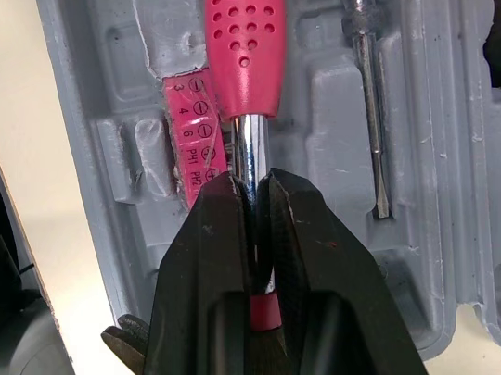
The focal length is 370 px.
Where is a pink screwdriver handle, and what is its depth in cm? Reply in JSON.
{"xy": [246, 11], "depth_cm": 9.7}
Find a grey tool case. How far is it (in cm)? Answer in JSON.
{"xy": [443, 252], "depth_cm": 11.5}
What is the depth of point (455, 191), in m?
0.11
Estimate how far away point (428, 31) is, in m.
0.10
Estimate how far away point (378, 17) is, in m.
0.11
